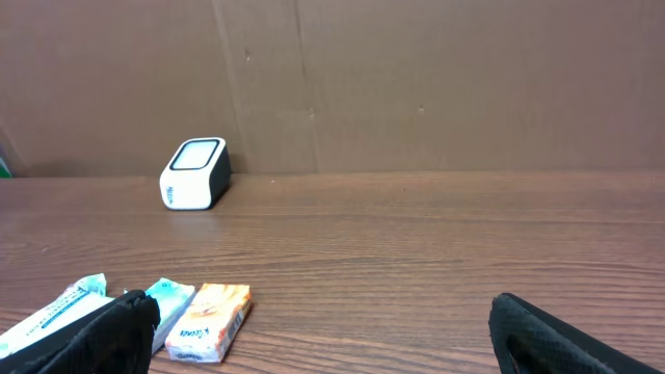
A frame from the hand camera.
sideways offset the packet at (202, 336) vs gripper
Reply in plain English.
For the packet at (202, 336): 111 mm to the left.
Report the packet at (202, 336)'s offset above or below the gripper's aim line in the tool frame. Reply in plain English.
About 167 mm down.
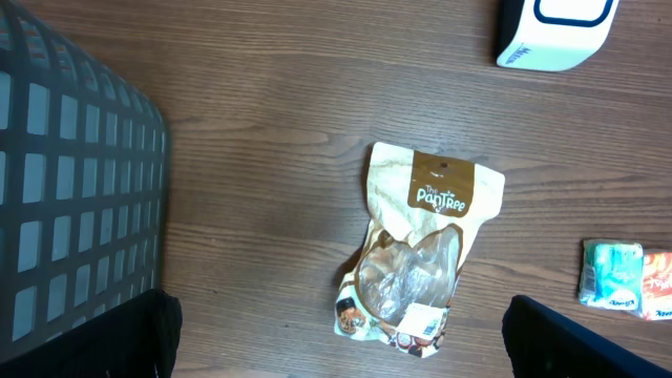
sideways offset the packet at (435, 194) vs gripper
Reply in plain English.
For the packet at (435, 194): 100 mm to the right.
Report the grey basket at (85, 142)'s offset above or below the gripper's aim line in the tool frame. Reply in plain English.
About 2 mm up.
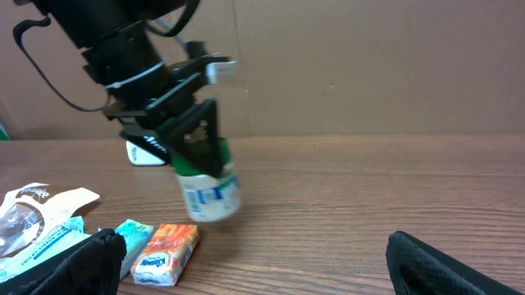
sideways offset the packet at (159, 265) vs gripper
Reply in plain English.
For the packet at (159, 265): 111 mm to the left.
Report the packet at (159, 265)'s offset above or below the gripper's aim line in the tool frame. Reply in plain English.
About 167 mm down.
